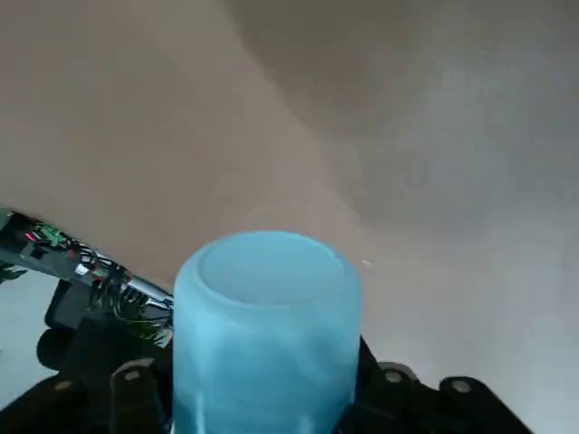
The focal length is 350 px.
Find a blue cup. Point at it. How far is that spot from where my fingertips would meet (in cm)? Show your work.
Where the fingertips would meet: at (272, 335), depth: about 15.6 cm
Blue cup: at (268, 316), depth: about 8.8 cm
Ahead = object depth - fingertip depth = 8.8 - 15.6 = -6.8 cm
Right of the fingertips: about 0.3 cm
Down from the fingertips: about -2.7 cm
Distance = sqrt(ahead^2 + right^2 + down^2) = sqrt((-6.8)^2 + 0.3^2 + (-2.7)^2) = 7.3 cm
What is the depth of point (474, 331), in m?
0.377
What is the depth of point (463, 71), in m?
0.129
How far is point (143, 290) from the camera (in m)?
0.724
